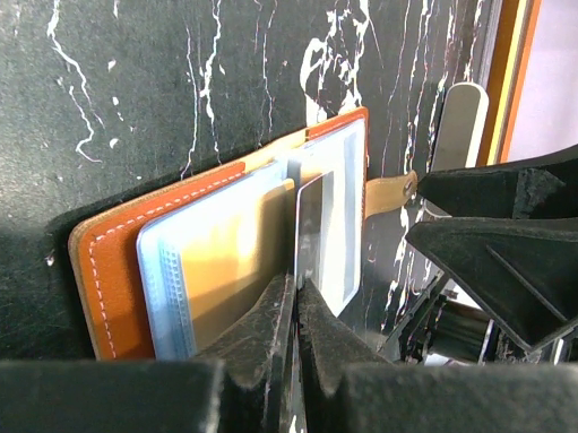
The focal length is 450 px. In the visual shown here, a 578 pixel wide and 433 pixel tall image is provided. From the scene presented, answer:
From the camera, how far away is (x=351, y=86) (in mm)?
201

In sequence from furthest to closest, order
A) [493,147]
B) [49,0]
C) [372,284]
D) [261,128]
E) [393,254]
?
[493,147] → [393,254] → [372,284] → [261,128] → [49,0]

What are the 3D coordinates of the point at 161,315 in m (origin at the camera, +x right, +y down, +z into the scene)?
(-0.031, 0.025, 0.109)

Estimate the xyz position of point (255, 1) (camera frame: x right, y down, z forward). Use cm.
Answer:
(-1.0, -6.4, 13.4)

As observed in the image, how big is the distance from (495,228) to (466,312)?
0.311m

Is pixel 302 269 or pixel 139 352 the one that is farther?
pixel 302 269

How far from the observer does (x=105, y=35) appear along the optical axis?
9.5 cm

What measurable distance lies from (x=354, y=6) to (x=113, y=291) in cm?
15.2

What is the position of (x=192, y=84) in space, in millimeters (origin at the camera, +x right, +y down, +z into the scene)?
(-25, -35, 120)

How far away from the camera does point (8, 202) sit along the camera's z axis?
0.280 feet

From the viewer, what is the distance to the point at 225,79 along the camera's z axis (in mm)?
130

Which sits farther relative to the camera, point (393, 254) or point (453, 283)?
point (453, 283)

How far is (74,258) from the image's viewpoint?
95mm

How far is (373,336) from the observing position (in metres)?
0.324

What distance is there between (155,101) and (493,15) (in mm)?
419

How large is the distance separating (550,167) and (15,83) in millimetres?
247

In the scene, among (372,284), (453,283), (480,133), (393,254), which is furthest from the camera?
(453,283)

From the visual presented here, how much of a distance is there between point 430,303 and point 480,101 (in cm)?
22.3

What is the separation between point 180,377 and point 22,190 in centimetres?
7.1

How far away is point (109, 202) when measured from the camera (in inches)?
4.12

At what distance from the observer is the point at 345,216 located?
0.202 m

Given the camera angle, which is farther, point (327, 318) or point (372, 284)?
point (372, 284)

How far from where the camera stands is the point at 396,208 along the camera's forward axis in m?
0.302
